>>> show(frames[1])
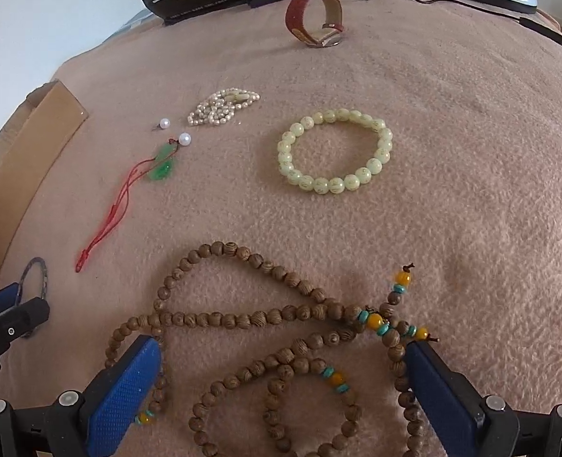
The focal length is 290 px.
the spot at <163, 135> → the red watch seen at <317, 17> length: 204 millimetres
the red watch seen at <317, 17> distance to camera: 250 millimetres
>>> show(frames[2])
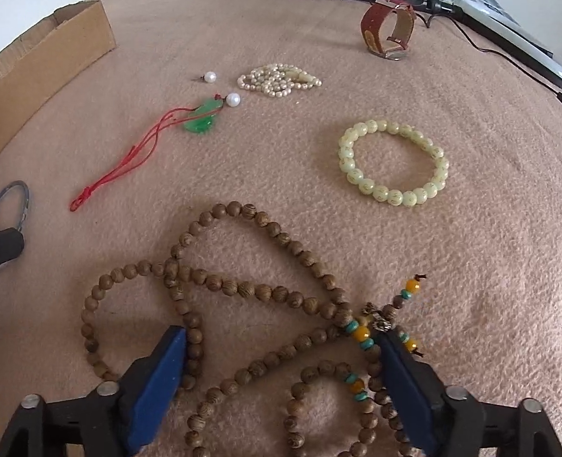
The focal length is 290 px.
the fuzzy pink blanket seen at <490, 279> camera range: 115 millimetres
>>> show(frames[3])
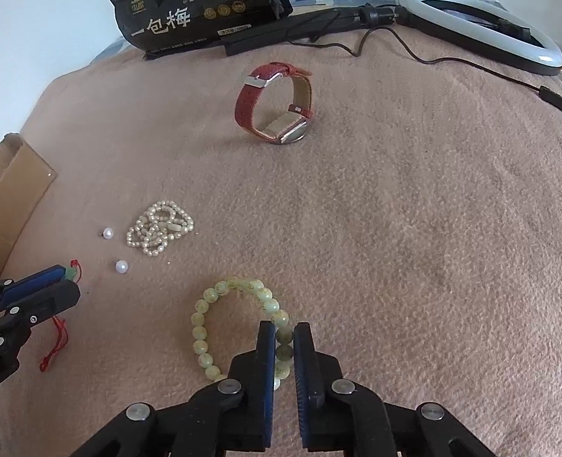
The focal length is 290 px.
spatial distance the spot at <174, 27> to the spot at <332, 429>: 430 millimetres
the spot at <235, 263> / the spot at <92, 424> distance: 145 millimetres
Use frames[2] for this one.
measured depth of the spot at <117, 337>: 105 millimetres
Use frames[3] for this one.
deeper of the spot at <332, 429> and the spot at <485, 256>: the spot at <485, 256>
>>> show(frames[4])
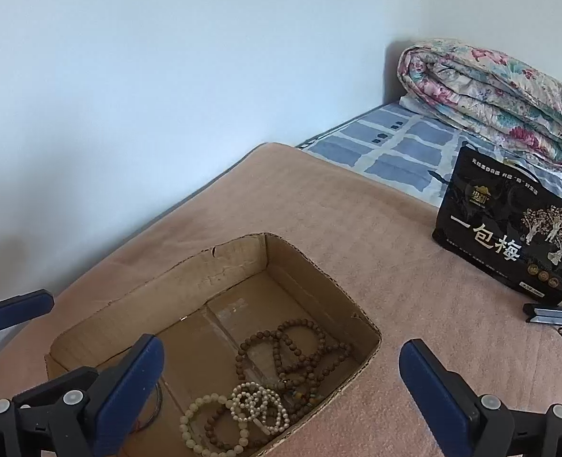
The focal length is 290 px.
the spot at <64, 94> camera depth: 237 millimetres
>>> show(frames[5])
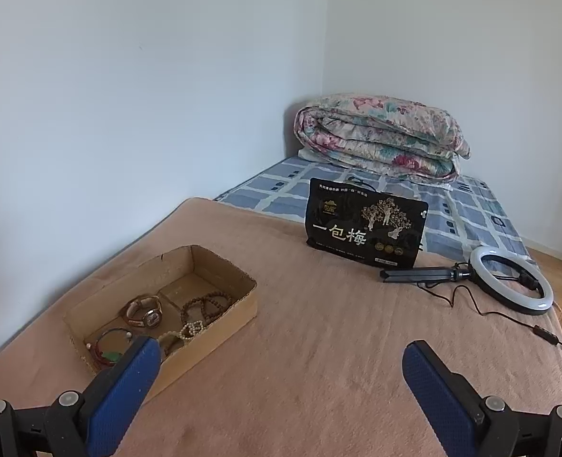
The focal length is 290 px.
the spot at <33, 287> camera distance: 379 millimetres
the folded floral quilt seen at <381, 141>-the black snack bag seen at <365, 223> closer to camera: the black snack bag
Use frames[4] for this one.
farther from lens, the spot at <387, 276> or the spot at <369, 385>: the spot at <387, 276>
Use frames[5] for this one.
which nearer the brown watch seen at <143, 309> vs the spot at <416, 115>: the brown watch seen at <143, 309>
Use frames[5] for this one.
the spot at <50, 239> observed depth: 409 millimetres
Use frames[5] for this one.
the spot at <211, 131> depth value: 787 millimetres
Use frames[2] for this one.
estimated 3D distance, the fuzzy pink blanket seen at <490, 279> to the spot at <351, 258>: 74 millimetres
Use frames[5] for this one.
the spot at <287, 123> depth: 1245 millimetres
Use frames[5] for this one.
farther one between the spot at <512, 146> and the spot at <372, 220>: the spot at <512, 146>
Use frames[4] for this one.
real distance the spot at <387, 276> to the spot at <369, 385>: 141 millimetres
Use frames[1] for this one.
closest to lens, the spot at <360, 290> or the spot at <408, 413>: the spot at <408, 413>
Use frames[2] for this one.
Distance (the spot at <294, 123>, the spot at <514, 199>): 142 millimetres
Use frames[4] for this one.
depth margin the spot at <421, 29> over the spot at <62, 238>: 707 millimetres
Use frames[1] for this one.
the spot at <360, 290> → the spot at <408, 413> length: 54 millimetres
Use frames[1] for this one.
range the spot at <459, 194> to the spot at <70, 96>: 373 millimetres
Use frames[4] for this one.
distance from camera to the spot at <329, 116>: 715 millimetres
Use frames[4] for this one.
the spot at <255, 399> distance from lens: 214 millimetres
